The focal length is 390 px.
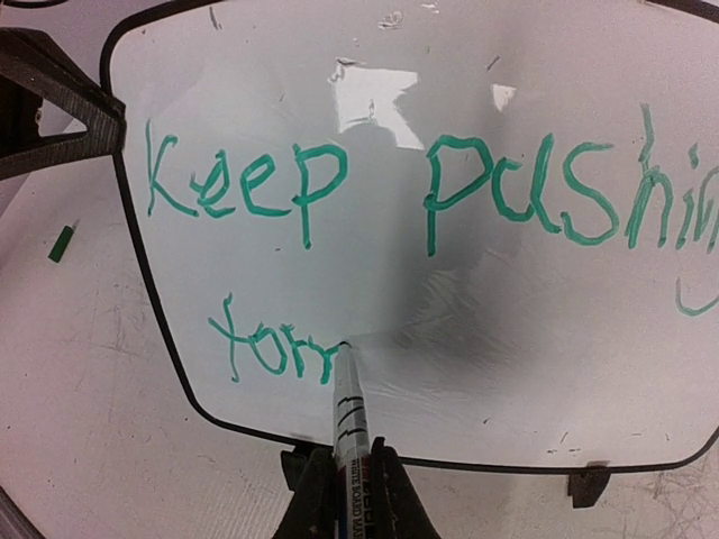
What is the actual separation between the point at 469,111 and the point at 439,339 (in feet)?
0.27

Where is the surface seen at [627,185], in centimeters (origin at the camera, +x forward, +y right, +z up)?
(9.7, 8.5, 2.6)

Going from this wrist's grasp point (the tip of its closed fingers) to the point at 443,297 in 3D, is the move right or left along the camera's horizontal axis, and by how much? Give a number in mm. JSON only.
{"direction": "right", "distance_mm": 29}

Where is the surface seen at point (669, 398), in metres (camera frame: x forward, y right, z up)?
(0.126, 0.142, -0.057)

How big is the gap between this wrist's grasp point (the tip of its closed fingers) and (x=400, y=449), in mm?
93

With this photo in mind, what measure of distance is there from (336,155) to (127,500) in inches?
10.37

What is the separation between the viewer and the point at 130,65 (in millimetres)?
116

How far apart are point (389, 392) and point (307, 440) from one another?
0.203 feet

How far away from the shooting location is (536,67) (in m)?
0.09

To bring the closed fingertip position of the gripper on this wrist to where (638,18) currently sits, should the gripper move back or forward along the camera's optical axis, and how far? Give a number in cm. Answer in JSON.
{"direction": "back", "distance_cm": 2.1}

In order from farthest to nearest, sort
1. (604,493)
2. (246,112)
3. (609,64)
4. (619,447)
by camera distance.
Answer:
(604,493) > (619,447) > (246,112) > (609,64)

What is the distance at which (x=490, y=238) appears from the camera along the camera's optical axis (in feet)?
0.39

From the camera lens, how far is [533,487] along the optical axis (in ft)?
0.59

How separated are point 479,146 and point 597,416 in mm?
128

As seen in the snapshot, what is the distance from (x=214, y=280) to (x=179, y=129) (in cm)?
6.2

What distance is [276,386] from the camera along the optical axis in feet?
0.57

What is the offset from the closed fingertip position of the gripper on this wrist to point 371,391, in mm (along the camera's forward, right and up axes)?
(67, 6, -1)

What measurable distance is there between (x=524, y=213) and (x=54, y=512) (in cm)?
36.9

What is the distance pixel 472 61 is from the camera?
3.70 inches

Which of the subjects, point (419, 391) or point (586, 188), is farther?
point (419, 391)

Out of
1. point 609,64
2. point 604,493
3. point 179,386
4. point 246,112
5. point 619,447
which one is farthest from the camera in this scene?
point 179,386

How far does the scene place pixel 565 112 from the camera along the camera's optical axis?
9.3cm

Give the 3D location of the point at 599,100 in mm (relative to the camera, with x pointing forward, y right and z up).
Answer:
(89, 71, 49)

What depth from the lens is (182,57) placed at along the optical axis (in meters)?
0.11

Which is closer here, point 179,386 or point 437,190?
point 437,190

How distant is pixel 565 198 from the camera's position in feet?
0.34

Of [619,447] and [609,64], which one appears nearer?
[609,64]
